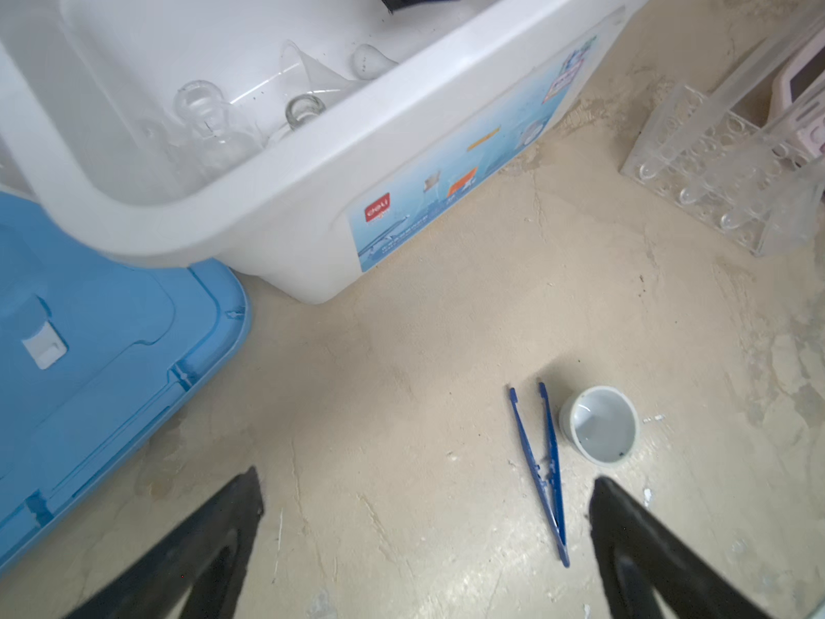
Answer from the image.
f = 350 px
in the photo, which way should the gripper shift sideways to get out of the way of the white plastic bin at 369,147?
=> right
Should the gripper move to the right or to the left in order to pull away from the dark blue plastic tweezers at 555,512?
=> left
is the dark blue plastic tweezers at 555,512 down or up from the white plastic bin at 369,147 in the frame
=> down
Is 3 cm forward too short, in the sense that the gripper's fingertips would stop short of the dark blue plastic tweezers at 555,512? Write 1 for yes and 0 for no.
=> 1
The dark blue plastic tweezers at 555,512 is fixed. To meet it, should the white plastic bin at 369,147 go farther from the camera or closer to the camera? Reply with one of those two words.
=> farther
